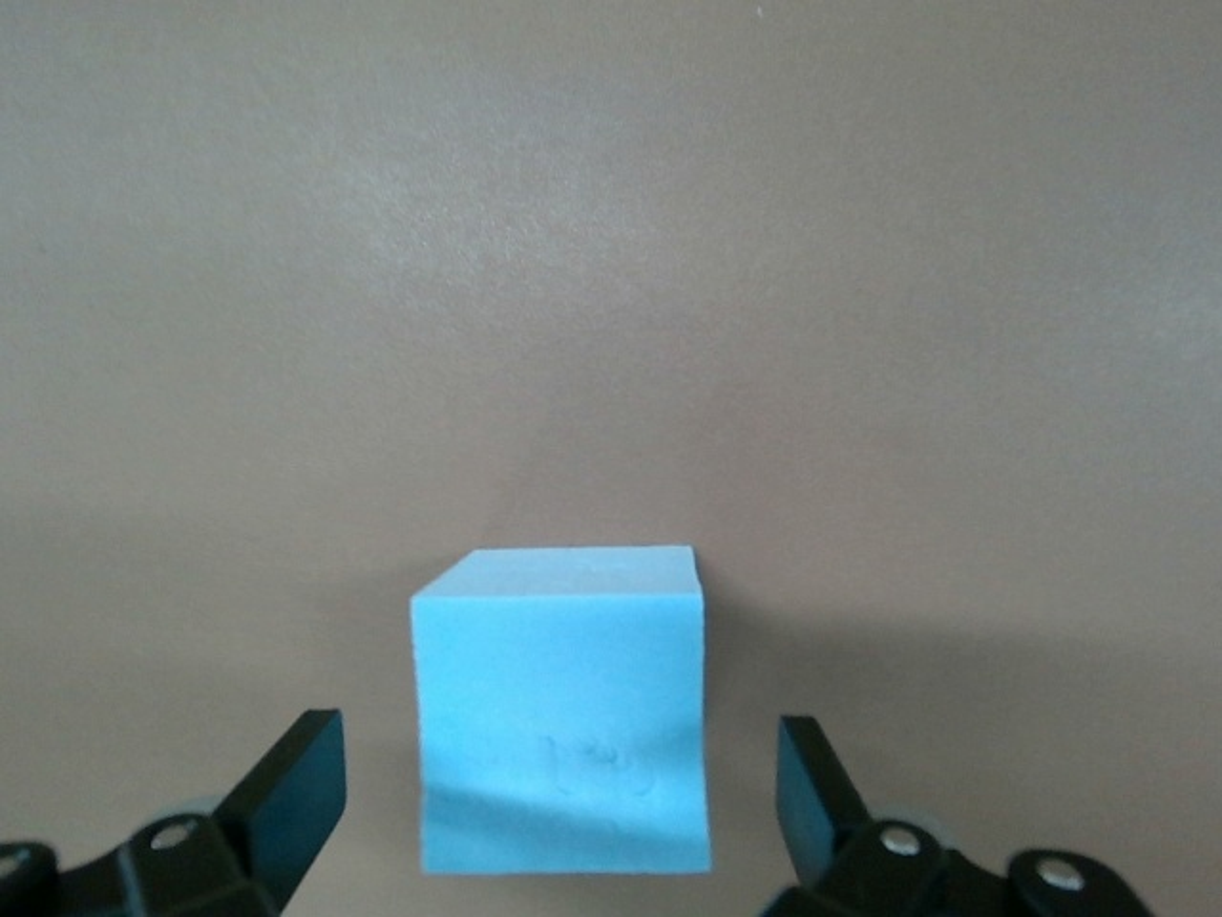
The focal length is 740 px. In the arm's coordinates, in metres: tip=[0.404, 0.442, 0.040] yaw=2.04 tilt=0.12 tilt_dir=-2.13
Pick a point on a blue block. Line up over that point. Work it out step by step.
Blue block: pixel (564, 734)
Spot straight below the gripper: (567, 730)
Error right in the image: about 0.002 m
Error up in the image: about 0.006 m
Image right, in the arm's axes = (cos(yaw), sin(yaw)) = (cos(2.04), sin(2.04)) = (-0.452, 0.892)
Image up, in the arm's axes = (-sin(yaw), cos(yaw)) = (-0.892, -0.452)
Move = error right * image right + error up * image up = 0.002 * (-0.452, 0.892) + 0.006 * (-0.892, -0.452) = (-0.006, -0.001) m
New position = tip + move = (0.404, 0.442) + (-0.006, -0.001) = (0.398, 0.441) m
Distance to move = sqrt((-0.006)^2 + (-0.001)^2) = 0.006 m
Lined up before moving (within 0.02 m)? 0.006 < 0.02, so yes
